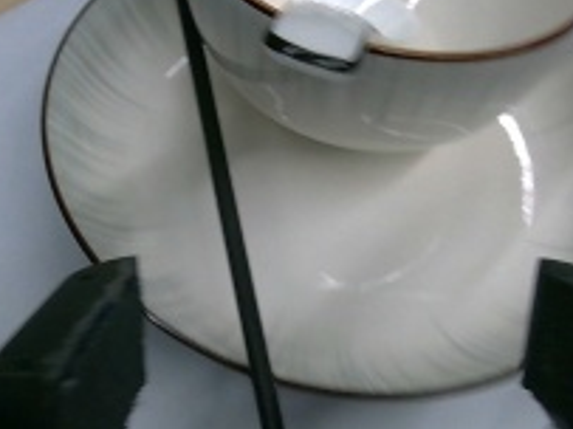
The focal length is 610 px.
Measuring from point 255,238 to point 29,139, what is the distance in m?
0.083

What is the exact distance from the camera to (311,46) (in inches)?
4.22

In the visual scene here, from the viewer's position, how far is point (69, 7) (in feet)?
0.772

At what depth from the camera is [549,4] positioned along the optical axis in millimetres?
177

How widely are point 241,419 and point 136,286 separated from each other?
8.2cm

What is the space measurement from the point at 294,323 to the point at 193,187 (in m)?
0.054

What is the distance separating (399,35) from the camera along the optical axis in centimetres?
20.0

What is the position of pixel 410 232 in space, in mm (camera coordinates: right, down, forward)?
(39, 6, 192)

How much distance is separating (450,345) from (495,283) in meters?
0.029

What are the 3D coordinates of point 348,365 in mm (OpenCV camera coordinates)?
(16, 39, 155)

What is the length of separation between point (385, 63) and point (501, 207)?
0.086m

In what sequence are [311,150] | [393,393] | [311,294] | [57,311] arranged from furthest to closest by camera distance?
[311,150]
[311,294]
[393,393]
[57,311]

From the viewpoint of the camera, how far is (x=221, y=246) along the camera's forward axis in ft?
0.600

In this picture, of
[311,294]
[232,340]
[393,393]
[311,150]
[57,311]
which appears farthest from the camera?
[311,150]

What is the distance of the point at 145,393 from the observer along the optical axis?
16.2cm

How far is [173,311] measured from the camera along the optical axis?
0.155 metres

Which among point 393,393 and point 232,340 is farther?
point 232,340

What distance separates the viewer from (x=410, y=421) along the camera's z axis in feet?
0.546

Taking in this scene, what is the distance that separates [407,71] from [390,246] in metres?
0.066

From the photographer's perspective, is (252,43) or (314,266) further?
(314,266)

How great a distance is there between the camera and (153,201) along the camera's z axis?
0.185 m

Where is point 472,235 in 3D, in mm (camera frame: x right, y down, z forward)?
(59, 7, 193)
